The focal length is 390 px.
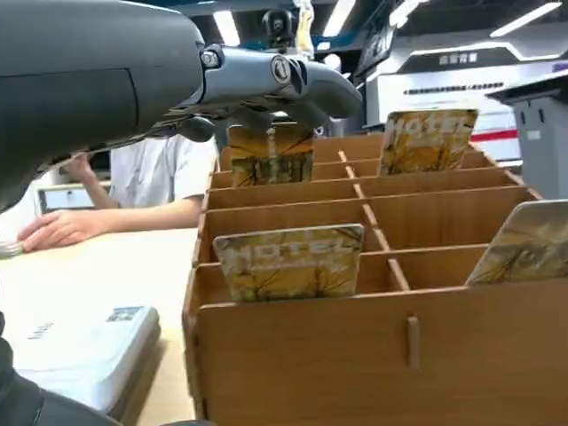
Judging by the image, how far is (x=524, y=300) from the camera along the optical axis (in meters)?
0.158

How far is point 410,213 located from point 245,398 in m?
0.127

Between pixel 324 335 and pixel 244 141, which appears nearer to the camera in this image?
pixel 324 335

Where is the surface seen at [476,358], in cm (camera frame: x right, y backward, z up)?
(7.7, -16.0, -5.9)

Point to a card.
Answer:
(289, 261)

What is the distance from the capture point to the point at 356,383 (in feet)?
0.523

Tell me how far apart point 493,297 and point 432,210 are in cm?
6.8

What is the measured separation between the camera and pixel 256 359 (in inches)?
6.14

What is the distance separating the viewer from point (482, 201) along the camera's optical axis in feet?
0.709

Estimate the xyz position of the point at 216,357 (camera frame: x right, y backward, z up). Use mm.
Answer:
(-28, -155, -59)

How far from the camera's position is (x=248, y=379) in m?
0.157

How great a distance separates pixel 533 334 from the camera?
16.0 cm

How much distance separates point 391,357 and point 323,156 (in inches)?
5.80

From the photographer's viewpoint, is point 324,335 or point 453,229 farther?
point 453,229

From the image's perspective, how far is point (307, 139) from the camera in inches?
8.55

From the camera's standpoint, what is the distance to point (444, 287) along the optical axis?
18.0cm

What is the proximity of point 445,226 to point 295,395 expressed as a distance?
12.2cm
